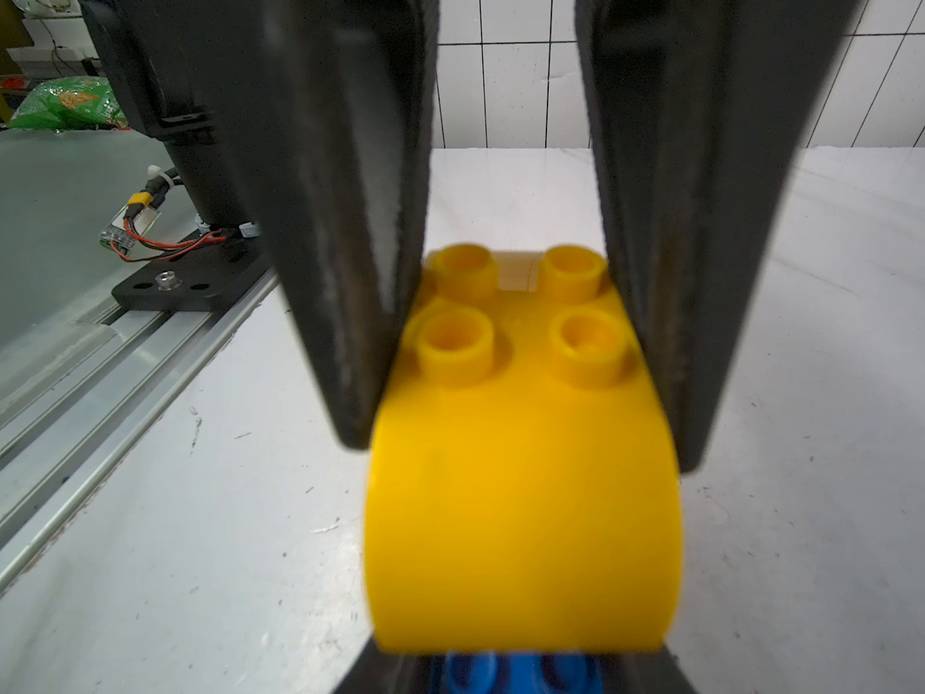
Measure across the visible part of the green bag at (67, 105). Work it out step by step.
Physical size ≈ 6.9 cm
Endpoints: (67, 77), (67, 129)
Apparent size = 129 - 77 = 52 px
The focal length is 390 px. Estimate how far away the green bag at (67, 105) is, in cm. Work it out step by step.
Depth = focal length * physical size / apparent size = 390 * 6.9 / 52 = 51.8 cm
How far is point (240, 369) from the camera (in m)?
0.19
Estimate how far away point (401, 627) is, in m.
0.05
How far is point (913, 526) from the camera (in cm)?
13.1
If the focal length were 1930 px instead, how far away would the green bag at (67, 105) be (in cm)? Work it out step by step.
Depth = focal length * physical size / apparent size = 1930 * 6.9 / 52 = 256.1 cm
